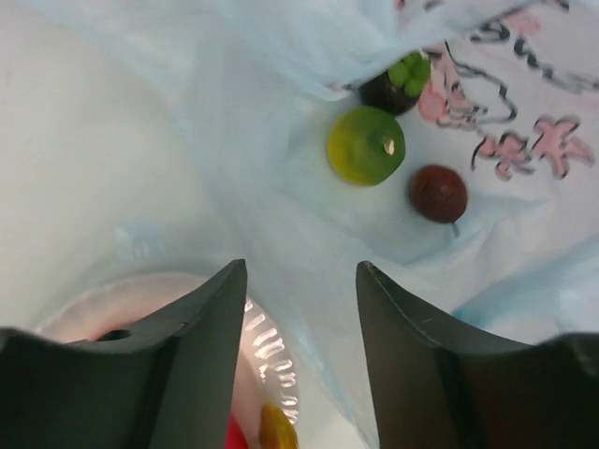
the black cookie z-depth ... not visible
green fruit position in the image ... (367, 146)
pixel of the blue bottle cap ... not in the image
